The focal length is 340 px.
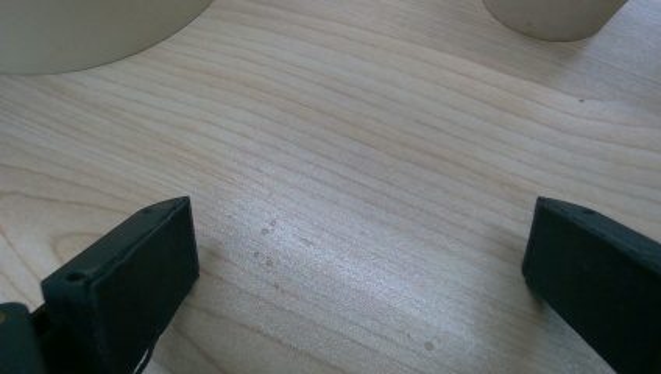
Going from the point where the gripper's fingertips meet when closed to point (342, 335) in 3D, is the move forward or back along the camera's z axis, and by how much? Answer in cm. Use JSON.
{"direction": "back", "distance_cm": 2.2}

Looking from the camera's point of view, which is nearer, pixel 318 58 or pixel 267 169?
pixel 267 169

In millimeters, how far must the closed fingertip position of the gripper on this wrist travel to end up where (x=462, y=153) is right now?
41

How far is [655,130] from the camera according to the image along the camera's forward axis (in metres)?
0.119

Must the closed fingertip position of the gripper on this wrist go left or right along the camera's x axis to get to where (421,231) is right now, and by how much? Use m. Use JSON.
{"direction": "right", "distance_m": 0.019}

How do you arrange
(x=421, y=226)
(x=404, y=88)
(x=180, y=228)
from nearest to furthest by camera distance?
1. (x=180, y=228)
2. (x=421, y=226)
3. (x=404, y=88)

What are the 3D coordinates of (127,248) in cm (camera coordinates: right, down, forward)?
(-3.6, 1.1, 6.0)

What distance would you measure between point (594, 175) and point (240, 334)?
122 millimetres

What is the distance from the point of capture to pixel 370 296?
9.5cm

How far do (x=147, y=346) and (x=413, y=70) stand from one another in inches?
4.80

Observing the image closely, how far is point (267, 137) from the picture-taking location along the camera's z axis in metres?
0.118

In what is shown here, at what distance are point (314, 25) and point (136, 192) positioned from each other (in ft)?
0.315

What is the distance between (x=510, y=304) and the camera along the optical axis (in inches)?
3.69

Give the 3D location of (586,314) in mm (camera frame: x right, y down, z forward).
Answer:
(52, 26, 68)

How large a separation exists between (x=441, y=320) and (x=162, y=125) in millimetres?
111

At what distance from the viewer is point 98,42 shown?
126 mm

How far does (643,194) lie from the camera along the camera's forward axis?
0.108 meters

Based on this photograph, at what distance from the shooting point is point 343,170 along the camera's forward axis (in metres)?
0.112

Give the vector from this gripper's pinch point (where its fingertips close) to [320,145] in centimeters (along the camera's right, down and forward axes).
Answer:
(-1.2, -2.1, 0.4)

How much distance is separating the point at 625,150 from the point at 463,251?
0.072 metres

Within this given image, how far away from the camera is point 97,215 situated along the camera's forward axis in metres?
0.105

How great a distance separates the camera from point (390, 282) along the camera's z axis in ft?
0.316

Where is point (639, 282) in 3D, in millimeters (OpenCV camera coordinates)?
(53, 16, 58)

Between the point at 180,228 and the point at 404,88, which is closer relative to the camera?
the point at 180,228

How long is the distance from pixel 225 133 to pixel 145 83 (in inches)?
1.62

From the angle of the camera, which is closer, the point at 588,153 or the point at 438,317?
the point at 438,317

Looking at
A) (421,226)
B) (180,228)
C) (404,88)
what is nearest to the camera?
(180,228)
